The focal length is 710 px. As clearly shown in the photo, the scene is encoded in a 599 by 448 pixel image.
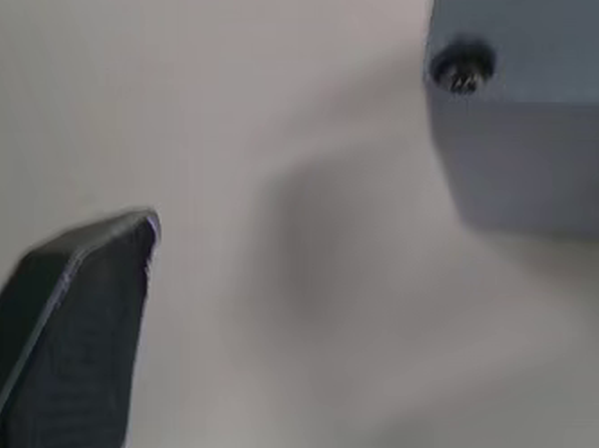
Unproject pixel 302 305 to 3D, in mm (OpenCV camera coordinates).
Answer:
(1, 16, 137)

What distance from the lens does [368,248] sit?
0.450ft

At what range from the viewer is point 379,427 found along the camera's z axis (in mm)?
126

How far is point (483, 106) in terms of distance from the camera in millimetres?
85

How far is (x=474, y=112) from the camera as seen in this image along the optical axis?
8.6cm

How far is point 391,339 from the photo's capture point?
0.426 ft

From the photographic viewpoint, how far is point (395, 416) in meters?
0.12

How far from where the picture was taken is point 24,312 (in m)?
0.07

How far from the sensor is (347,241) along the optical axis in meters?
0.14

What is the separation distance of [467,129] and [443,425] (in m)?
0.06

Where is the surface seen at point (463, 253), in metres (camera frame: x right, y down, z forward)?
(0.031, 0.005, 0.131)

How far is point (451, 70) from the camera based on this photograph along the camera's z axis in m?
0.08

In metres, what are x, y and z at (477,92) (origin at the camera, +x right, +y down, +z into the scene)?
(0.021, -0.016, 0.083)
